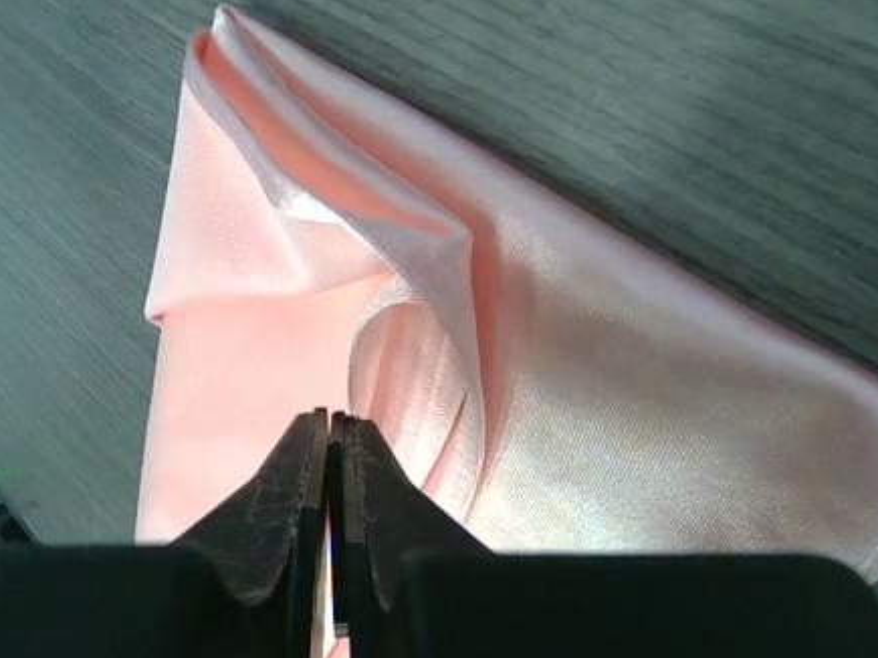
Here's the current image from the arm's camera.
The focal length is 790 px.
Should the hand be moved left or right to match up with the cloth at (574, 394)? Right.
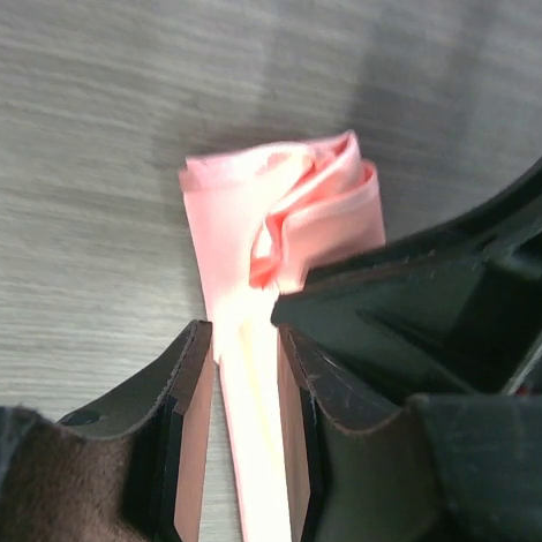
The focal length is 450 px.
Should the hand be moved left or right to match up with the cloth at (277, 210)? Right.
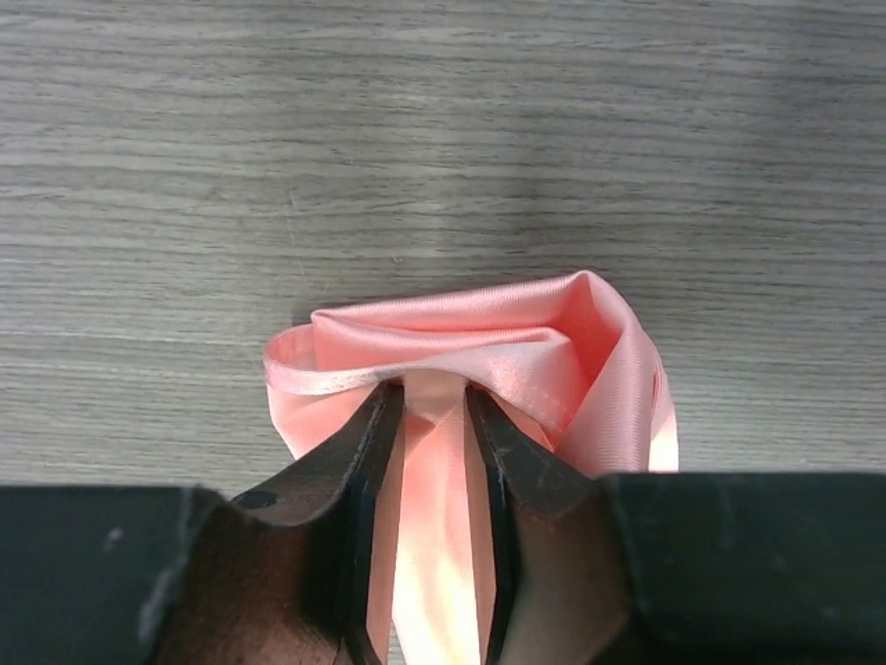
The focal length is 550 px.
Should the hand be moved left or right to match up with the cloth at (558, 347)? Right.
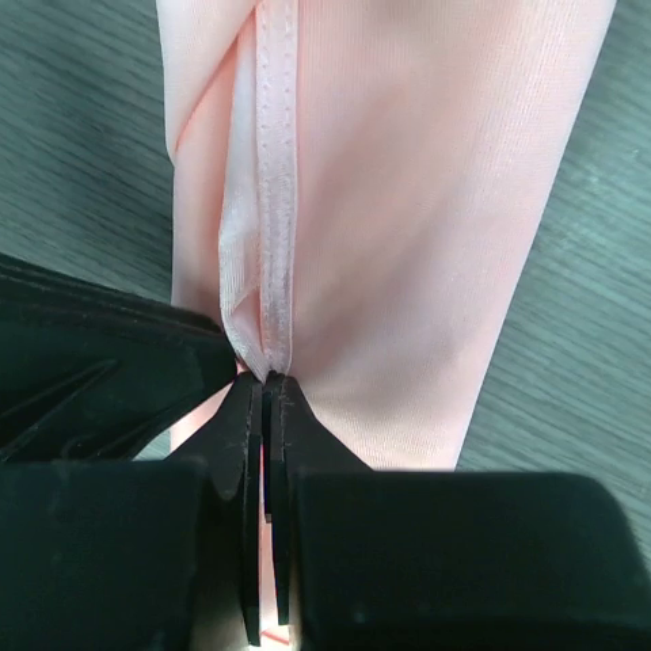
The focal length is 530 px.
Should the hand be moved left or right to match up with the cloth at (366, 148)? Right.
